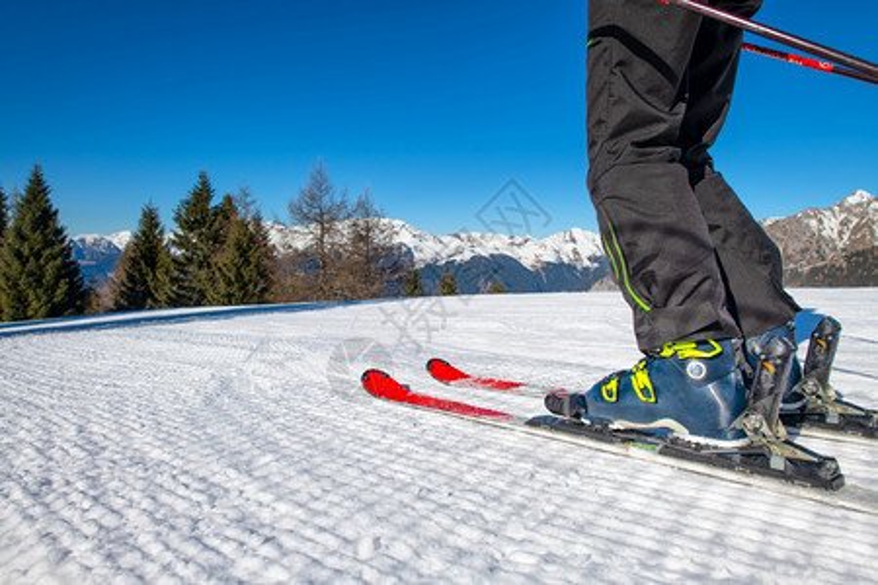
In this picture, how far from the camera is the red ski at (424, 400)?
Answer:
~1.192 metres
